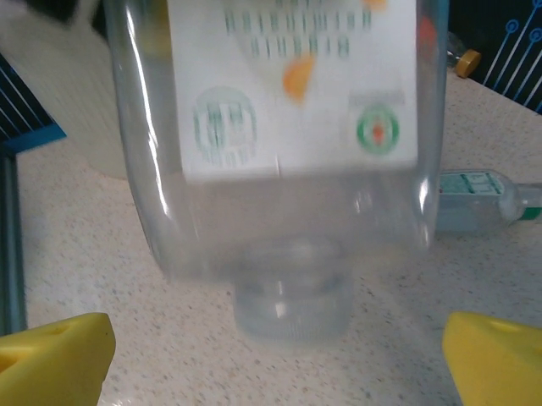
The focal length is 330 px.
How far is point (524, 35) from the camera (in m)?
0.468
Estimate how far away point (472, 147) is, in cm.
44.5
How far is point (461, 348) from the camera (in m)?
0.085
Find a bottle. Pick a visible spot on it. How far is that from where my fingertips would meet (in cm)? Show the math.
Where the fingertips would meet: at (277, 329), depth ≈ 9.3 cm
Bottle: at (480, 200), depth ≈ 31.5 cm
Ahead = object depth - fingertip depth = 31.5 - 9.3 = 22.2 cm
Right of the fingertips ≈ 19.8 cm
Down from the fingertips ≈ -4.0 cm
Straight-line distance = sqrt(ahead^2 + right^2 + down^2) = sqrt(22.2^2 + 19.8^2 + (-4.0)^2) = 30.0 cm
